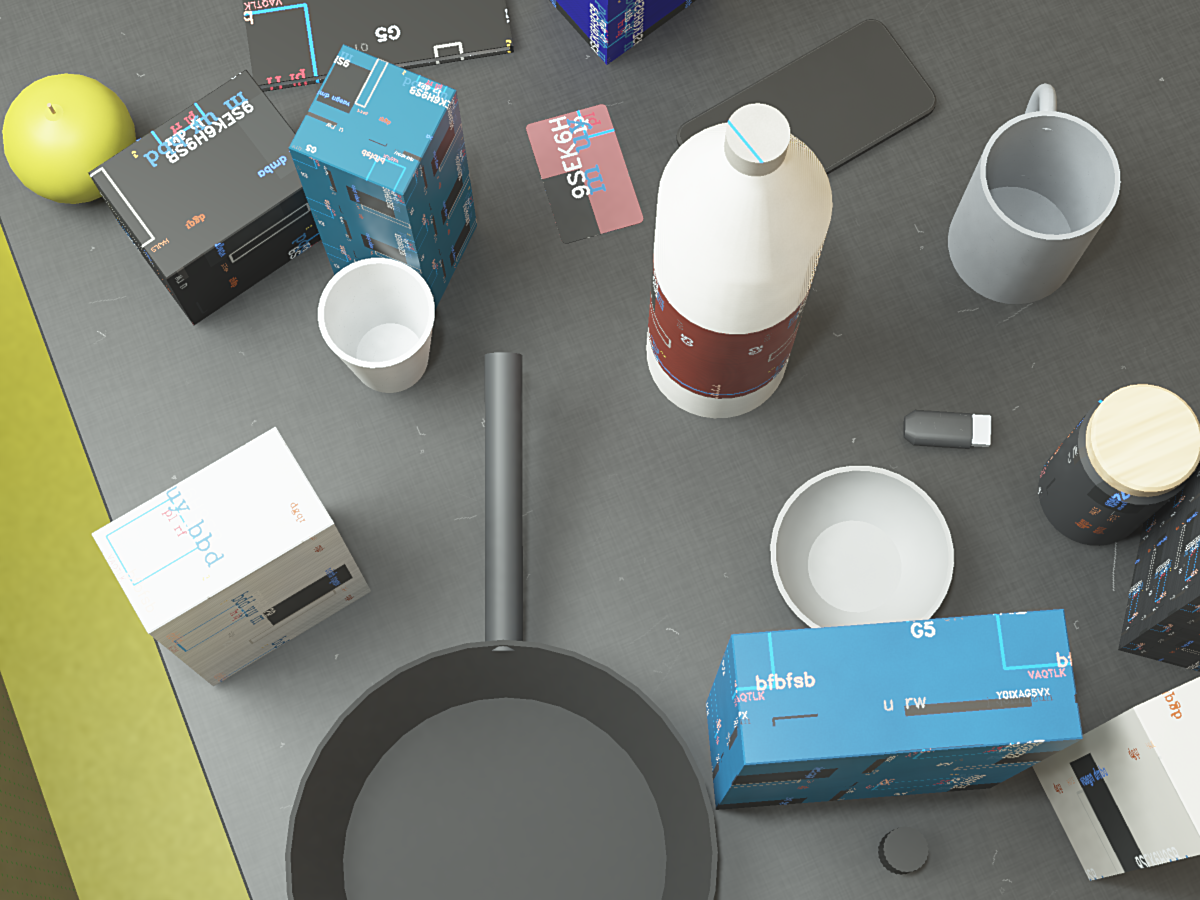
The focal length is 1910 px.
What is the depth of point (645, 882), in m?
1.095
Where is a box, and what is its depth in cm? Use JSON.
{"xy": [233, 560], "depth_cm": 97.5}
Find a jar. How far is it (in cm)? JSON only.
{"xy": [1120, 464], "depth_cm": 103.9}
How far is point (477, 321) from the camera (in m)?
1.194
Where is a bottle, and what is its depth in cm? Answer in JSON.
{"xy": [734, 261], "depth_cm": 94.4}
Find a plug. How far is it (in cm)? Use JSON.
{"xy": [947, 429], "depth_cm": 116.1}
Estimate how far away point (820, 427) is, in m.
1.175
